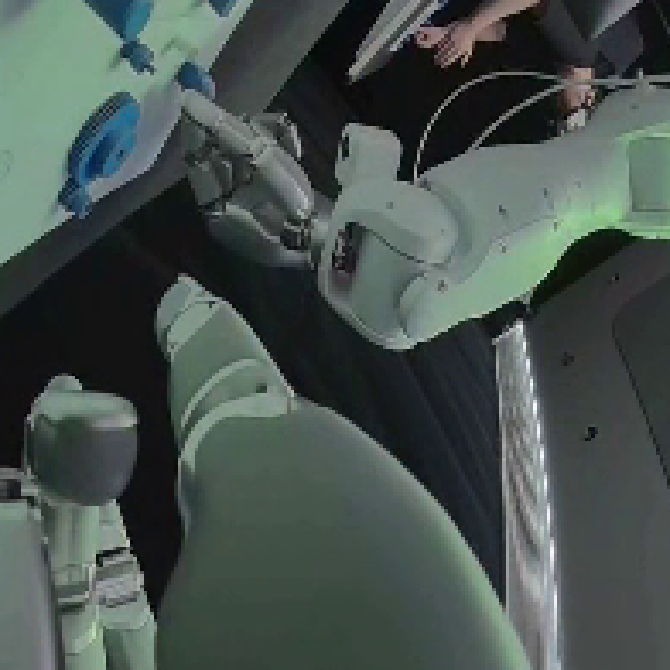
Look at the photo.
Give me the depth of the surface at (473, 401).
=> 2.16 meters
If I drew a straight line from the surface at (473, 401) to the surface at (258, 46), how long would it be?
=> 1.90 meters
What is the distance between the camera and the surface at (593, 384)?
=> 2.17 meters
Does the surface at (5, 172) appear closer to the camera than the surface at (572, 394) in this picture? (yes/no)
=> yes
